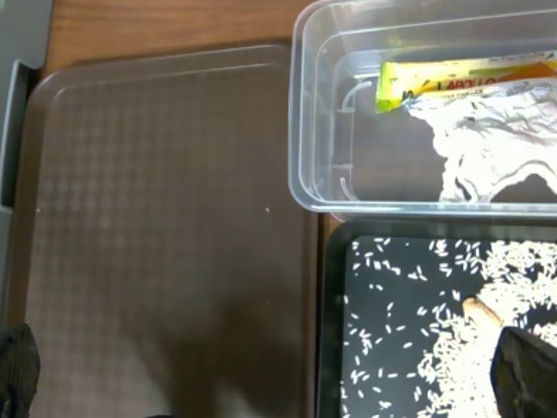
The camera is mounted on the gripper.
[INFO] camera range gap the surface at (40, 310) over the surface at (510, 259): 9.7 centimeters
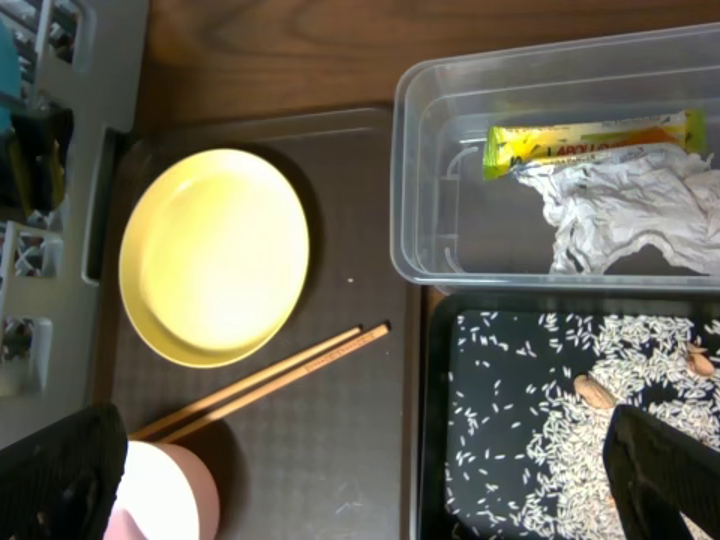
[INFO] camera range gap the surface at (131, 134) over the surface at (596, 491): 16.3 centimeters
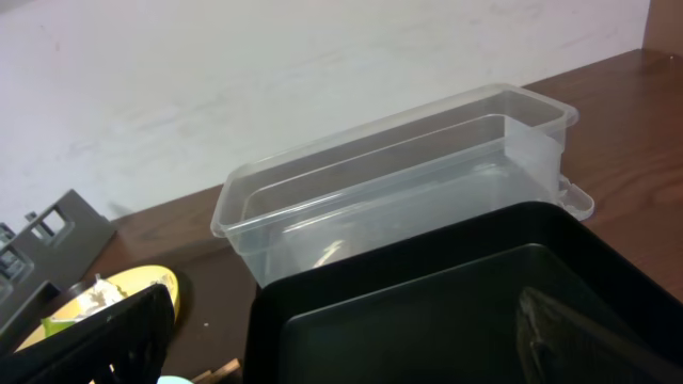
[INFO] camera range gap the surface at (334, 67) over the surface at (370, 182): 26.1 centimeters
